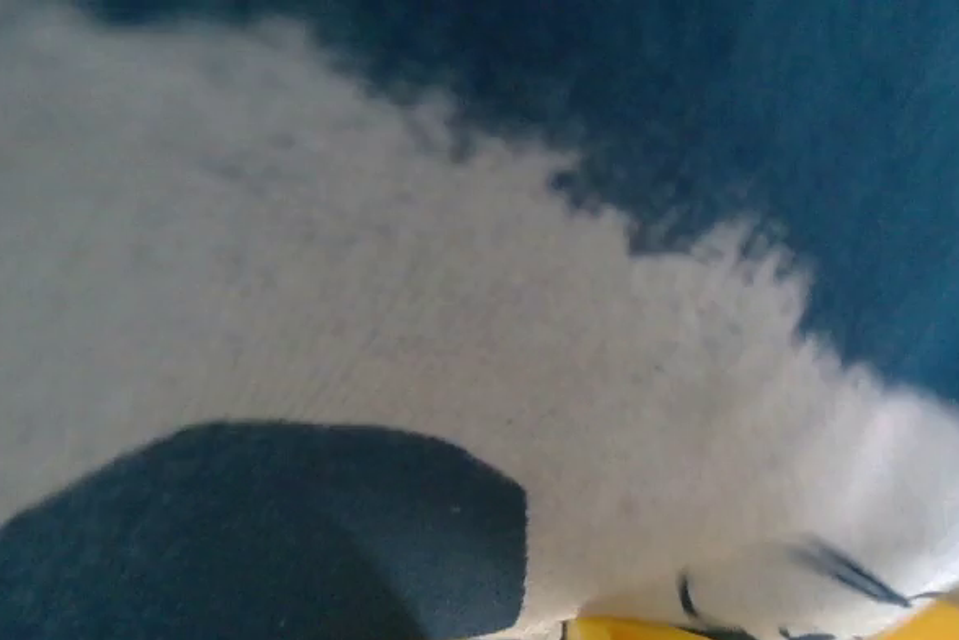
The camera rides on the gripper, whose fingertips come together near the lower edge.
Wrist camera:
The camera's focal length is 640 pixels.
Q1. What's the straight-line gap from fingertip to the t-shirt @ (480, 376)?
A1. My estimate: 1.9 in.

